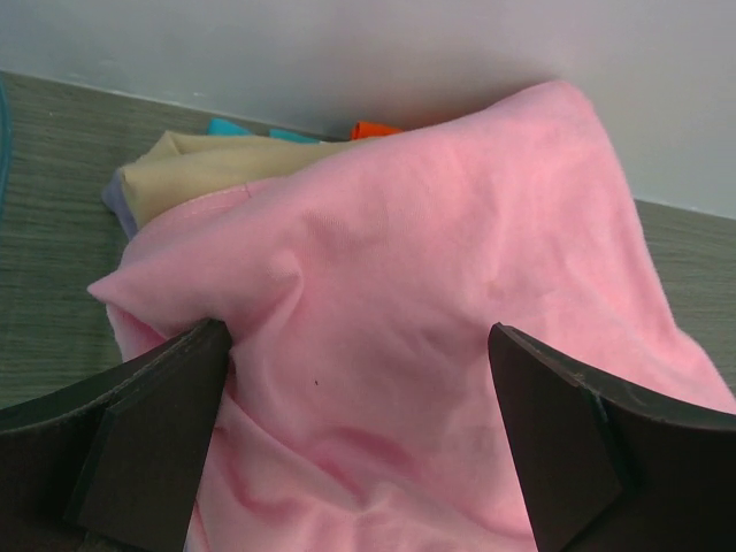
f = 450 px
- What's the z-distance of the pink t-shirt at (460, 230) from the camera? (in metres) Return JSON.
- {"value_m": 0.16}
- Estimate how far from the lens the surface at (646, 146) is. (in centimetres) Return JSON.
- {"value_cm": 30}
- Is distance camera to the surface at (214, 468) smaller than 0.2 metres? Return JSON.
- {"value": true}
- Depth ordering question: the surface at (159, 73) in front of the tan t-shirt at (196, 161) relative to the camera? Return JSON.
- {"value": false}
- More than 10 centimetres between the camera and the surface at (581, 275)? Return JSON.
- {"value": true}
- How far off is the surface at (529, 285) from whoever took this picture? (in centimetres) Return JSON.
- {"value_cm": 17}
